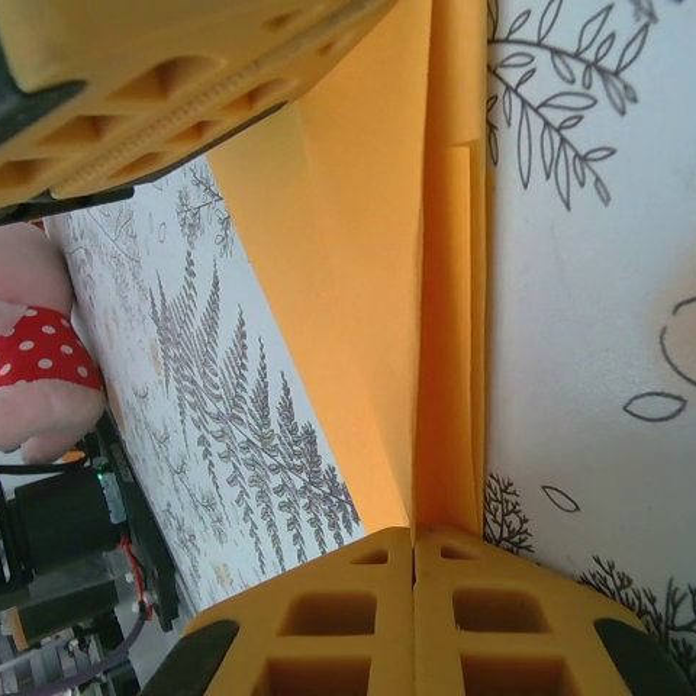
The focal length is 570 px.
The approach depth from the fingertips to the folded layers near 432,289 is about 5 millimeters.
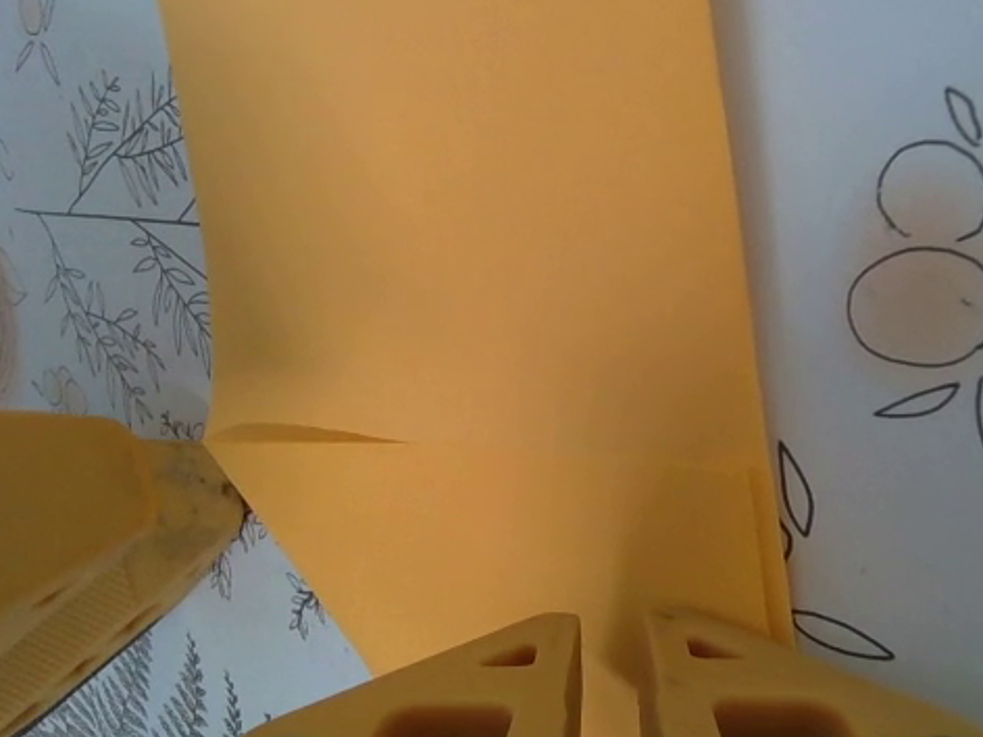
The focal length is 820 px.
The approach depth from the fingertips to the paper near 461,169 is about 28 millimeters.
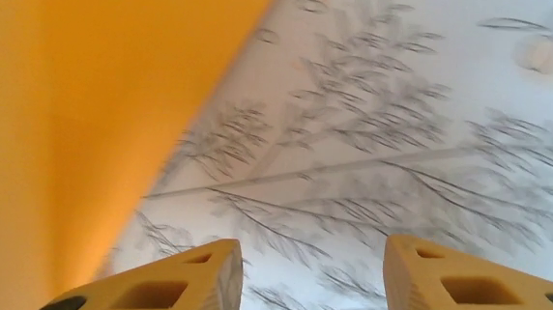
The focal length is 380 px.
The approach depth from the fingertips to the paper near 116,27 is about 53 millimeters.
